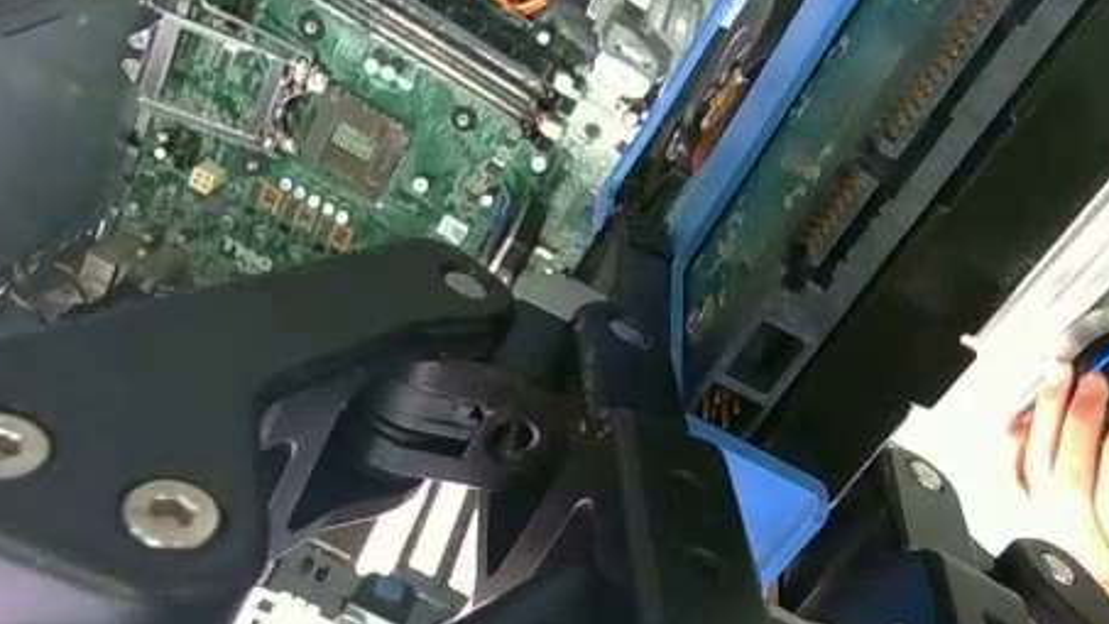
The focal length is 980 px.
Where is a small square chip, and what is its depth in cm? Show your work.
Position in the image: (356, 145)
Edges: (315, 120), (395, 167)
Apparent size = √((395 - 315)² + (167 - 120)²) = 93 px
True size ≈ 4.1 cm
Depth = focal length · true size / apparent size = 980 · 4.1 / 93 = 43.2 cm
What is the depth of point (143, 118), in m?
0.443
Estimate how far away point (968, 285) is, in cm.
11.5
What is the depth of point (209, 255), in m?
0.480
